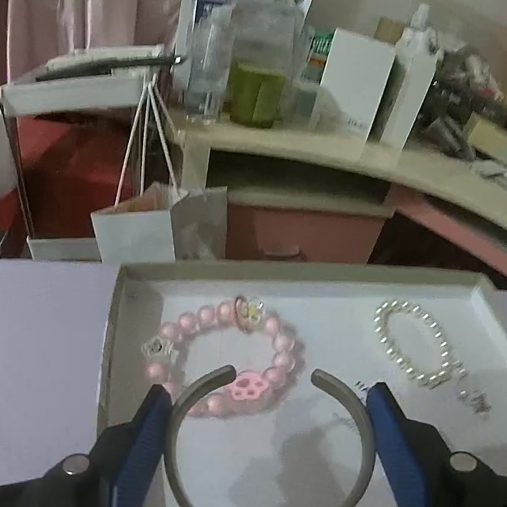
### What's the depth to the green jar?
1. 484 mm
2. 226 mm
1

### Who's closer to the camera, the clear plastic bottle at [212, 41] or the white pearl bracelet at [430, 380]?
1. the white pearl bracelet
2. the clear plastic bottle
1

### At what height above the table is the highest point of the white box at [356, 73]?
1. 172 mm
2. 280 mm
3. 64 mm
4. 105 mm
1

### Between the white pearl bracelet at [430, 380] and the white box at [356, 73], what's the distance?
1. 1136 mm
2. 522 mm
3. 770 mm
2

